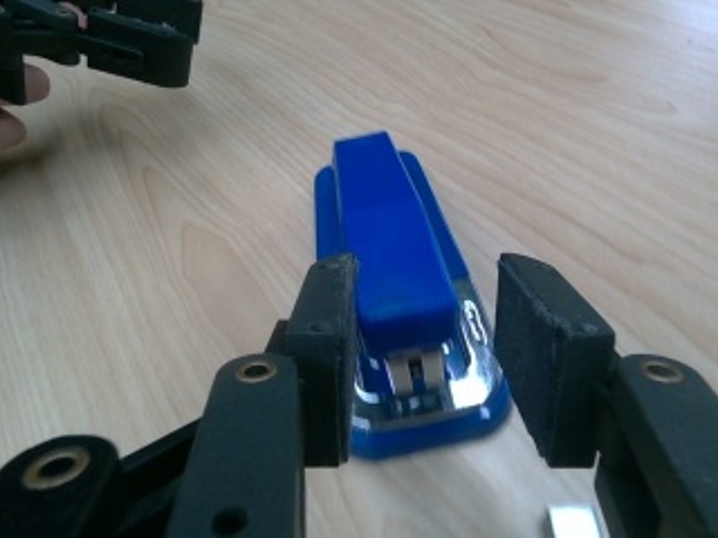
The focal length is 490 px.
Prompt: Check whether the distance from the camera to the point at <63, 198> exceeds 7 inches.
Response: Yep.

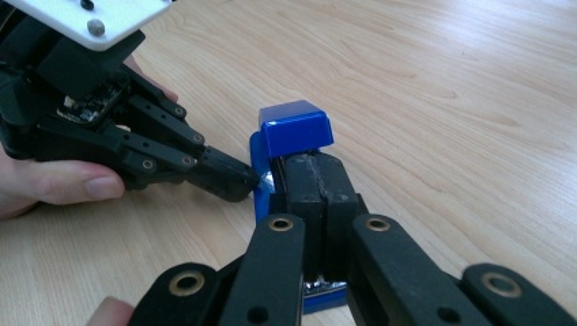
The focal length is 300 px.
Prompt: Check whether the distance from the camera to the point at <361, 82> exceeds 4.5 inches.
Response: Yep.

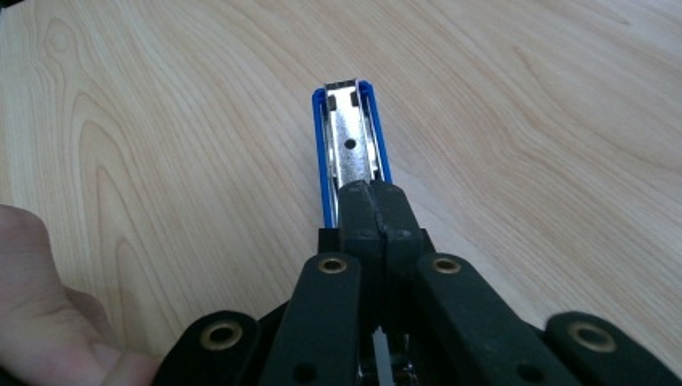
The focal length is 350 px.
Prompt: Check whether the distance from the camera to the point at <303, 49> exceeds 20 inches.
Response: Nope.

